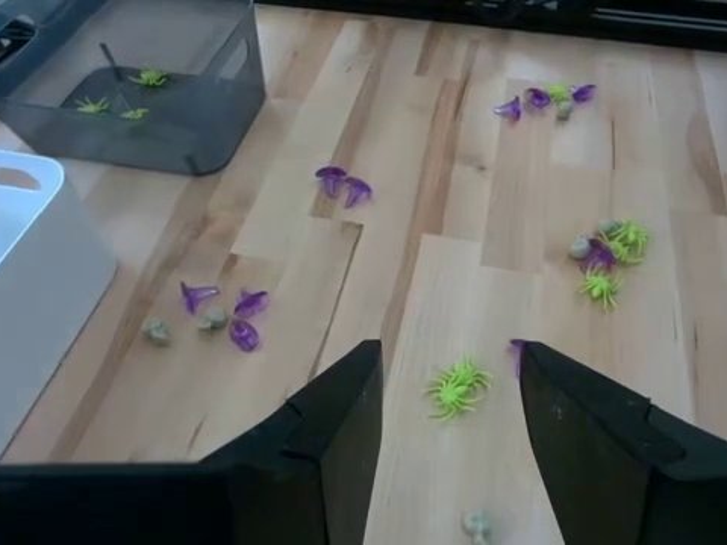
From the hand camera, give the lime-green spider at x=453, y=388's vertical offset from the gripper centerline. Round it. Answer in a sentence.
Go 4 in down.
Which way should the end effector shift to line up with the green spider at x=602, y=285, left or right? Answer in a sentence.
For the green spider at x=602, y=285, it's right.
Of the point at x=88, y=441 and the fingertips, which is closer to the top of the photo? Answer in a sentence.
The fingertips are nearer the top of the photo than the point at x=88, y=441.
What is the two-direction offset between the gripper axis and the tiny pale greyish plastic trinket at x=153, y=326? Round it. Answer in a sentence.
It's 7 in left and 3 in down in the gripper's frame.
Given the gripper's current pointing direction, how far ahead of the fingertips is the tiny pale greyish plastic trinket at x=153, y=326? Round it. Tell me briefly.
Something like 7 in.
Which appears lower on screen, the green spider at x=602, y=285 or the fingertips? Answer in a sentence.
The fingertips are lower in the photo.
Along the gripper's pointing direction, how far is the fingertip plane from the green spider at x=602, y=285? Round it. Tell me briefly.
Close to 8 in.
